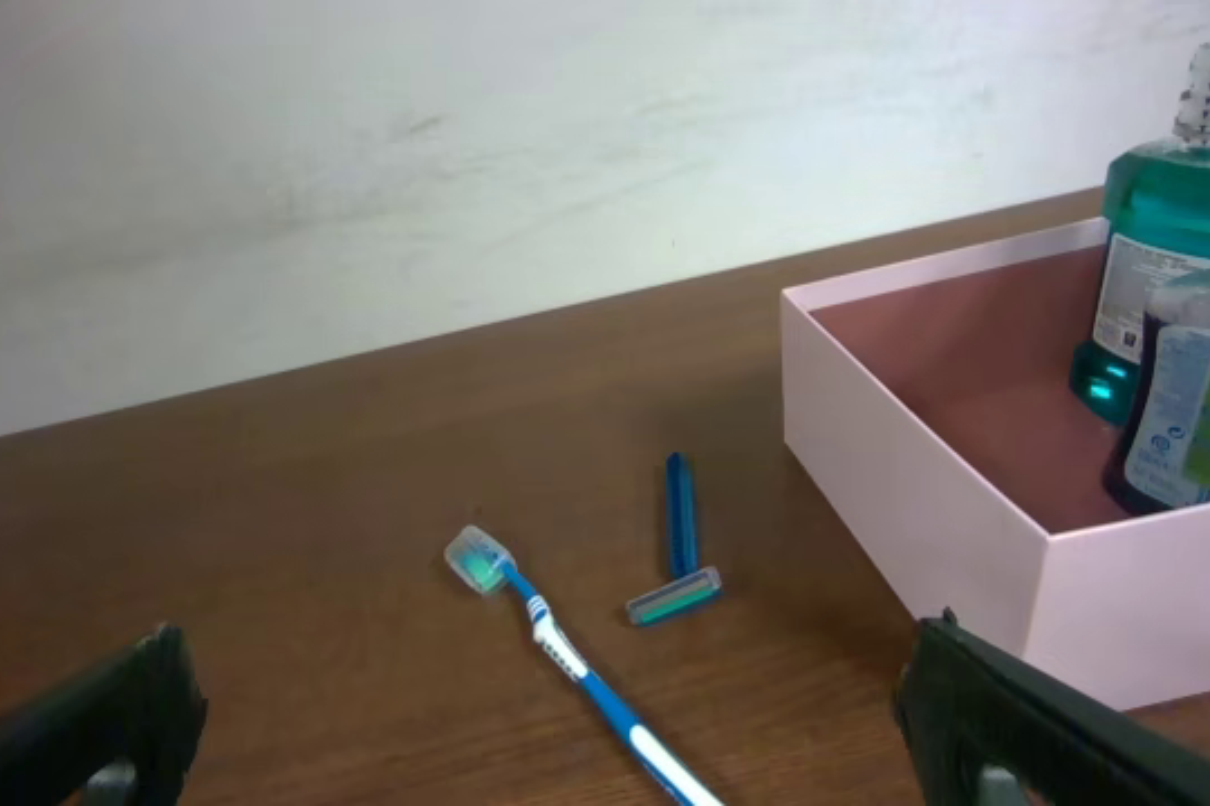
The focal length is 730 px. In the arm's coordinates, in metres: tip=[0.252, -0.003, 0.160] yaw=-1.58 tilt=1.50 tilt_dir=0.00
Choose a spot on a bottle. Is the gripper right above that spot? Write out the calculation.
Bottle: at (1188, 182)
Spot straight below the gripper: below the picture
Error right in the picture ≈ 0.254 m
Error up in the picture ≈ 0.232 m
Picture right, in the arm's axes = (cos(yaw), sin(yaw)) = (cos(-1.58), sin(-1.58)) = (-0.009, -1.000)
Picture up, in the arm's axes = (-sin(yaw), cos(yaw)) = (1.000, -0.009)
Move = error right · picture right + error up · picture up = 0.254 · (-0.009, -1.000) + 0.232 · (1.000, -0.009) = (0.230, -0.256) m
Target = tip + move = (0.252, -0.003) + (0.230, -0.256) = (0.482, -0.259) m
Distance to move = √(0.230² + (-0.256)²) = 0.344 m
Lined up (within 0.02 m)? 0.344 ≥ 0.02, so no
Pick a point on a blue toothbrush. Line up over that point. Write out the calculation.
Blue toothbrush: at (480, 560)
Spot straight below the gripper: below the picture
Error right in the picture ≈ -0.067 m
Error up in the picture ≈ 0.201 m
Picture right, in the arm's axes = (cos(yaw), sin(yaw)) = (cos(-1.58), sin(-1.58)) = (-0.009, -1.000)
Picture up, in the arm's axes = (-sin(yaw), cos(yaw)) = (1.000, -0.009)
Move = error right · picture right + error up · picture up = -0.067 · (-0.009, -1.000) + 0.201 · (1.000, -0.009) = (0.202, 0.065) m
Target = tip + move = (0.252, -0.003) + (0.202, 0.065) = (0.454, 0.062) m
Distance to move = √(0.202² + 0.065²) = 0.212 m
Lined up already (within 0.02 m)? 0.212 ≥ 0.02, so no
